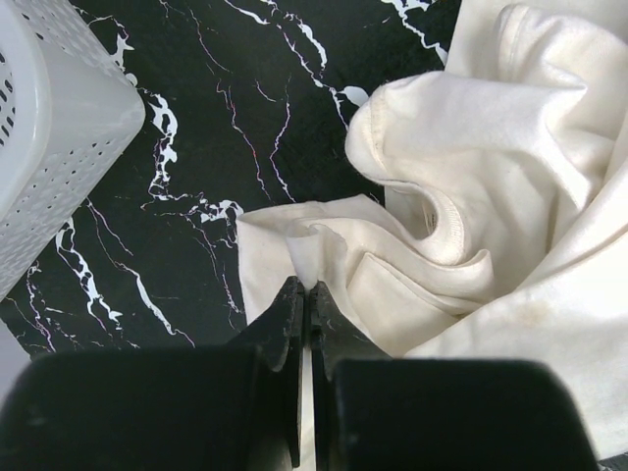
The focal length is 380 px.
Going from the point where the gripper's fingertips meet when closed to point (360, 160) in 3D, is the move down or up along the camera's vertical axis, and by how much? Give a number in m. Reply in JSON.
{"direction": "up", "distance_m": 0.056}

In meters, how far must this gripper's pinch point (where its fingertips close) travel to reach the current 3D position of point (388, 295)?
0.04

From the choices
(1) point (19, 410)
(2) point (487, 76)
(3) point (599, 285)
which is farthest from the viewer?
(2) point (487, 76)

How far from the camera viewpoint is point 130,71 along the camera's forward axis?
24.0 cm

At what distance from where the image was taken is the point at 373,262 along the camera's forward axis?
17.1 centimetres

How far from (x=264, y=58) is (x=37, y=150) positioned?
0.12 meters

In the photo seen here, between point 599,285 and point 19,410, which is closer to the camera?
point 19,410

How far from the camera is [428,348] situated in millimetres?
164

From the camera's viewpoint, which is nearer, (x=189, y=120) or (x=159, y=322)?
(x=189, y=120)

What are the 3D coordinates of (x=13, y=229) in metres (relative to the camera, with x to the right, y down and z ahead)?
(-0.157, -0.005, 0.196)

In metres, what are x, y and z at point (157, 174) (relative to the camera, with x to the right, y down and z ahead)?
(-0.103, -0.042, 0.249)

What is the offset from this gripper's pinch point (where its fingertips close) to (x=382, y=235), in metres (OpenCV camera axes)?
(0.032, -0.021, 0.021)

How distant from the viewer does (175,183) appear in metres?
0.25

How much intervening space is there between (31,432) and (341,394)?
0.98 inches

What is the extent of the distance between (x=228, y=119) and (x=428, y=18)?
12.0cm

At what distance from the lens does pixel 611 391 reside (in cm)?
13.0

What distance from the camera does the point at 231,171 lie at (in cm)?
23.2

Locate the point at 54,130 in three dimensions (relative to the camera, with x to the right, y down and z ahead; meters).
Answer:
(-0.109, -0.045, 0.158)

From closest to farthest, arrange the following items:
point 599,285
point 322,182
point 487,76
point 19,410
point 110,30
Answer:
1. point 19,410
2. point 599,285
3. point 487,76
4. point 322,182
5. point 110,30

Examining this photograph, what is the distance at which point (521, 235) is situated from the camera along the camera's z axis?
0.535 ft

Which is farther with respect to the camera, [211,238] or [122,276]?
[122,276]

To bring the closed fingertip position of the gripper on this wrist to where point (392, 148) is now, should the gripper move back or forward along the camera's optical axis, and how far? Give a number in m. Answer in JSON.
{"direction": "forward", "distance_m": 0.033}

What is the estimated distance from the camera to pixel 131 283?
0.901 feet

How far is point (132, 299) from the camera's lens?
27.8cm

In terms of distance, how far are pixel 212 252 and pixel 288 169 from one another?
76mm

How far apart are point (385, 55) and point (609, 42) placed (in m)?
0.09

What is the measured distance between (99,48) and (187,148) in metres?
0.07
